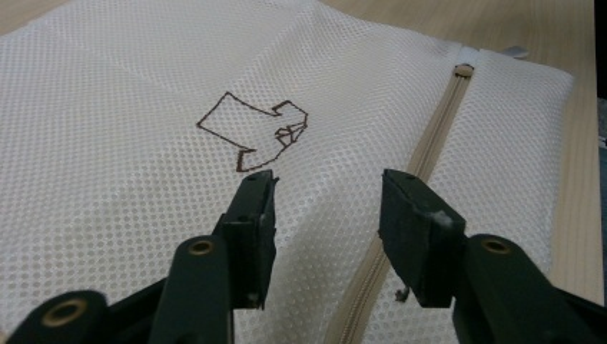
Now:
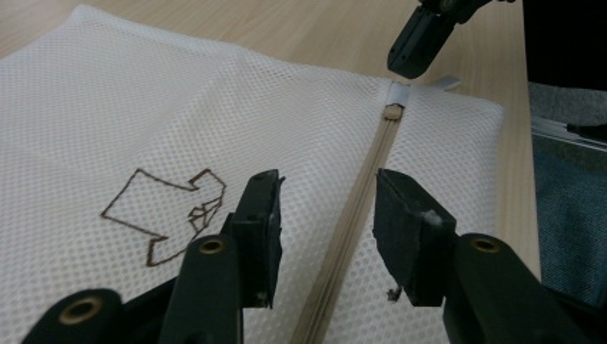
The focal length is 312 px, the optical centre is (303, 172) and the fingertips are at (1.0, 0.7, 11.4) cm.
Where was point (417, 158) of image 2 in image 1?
[486, 113]
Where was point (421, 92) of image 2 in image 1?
[490, 57]
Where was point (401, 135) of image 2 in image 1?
[471, 92]
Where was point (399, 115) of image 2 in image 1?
[470, 72]
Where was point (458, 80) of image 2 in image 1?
[526, 51]
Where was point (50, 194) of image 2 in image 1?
[149, 105]
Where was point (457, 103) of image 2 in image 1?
[526, 69]
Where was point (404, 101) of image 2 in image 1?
[473, 63]
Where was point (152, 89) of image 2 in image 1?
[235, 29]
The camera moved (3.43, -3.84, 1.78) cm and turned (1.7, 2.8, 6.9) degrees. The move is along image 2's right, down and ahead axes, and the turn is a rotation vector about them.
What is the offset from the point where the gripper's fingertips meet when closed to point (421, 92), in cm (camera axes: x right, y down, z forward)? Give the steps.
Match in image 1: (490, 57)
Lens distortion: small
Without the rotation = (490, 57) rotated by (-1.7, -2.8, -6.9) degrees = (454, 50)
Disparity in y = 50 - 92 = -42 px
Pixels from centre = 50 - 172 = -122 px
Depth = (focal length × move down - pixels from centre × move ahead) / disparity = (312 × (-3.84) - (-122) × 1.78) / (-42) = (-1198.08 - (-217.16)) / (-42) = -980.92 / (-42) = 23.4 cm
Right of the camera = (x - centre x) × depth / focal length = (421 - 303) × 23.4 / 312 = 8.8 cm
Down from the camera = (y - centre y) × depth / focal length = (92 - 172) × 23.4 / 312 = -6.0 cm
Offset = (right, down, depth) - fingertips = (8.8, -6.0, 23.4) - (1.0, 0.7, 11.4) = (7.8, -6.7, 12.0) cm
If I closed now, would that point be between the fingertips? no
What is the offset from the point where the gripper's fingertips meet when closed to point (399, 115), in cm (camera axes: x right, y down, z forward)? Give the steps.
Match in image 1: (470, 72)
Lens distortion: small
Without the rotation = (470, 72) rotated by (-1.7, -2.8, -6.9) degrees = (437, 67)
Disparity in y = 67 - 115 = -48 px
Pixels from centre = 67 - 172 = -105 px
Depth = (focal length × move down - pixels from centre × move ahead) / disparity = (312 × (-3.84) - (-105) × 1.78) / (-48) = (-1198.08 - (-186.9)) / (-48) = -1011.18 / (-48) = 21.1 cm
Right of the camera = (x - centre x) × depth / focal length = (399 - 303) × 21.1 / 312 = 6.5 cm
Down from the camera = (y - centre y) × depth / focal length = (115 - 172) × 21.1 / 312 = -3.9 cm
Offset = (right, down, depth) - fingertips = (6.5, -3.9, 21.1) - (1.0, 0.7, 11.4) = (5.5, -4.6, 9.7) cm
If I closed now, would that point be between the fingertips? no
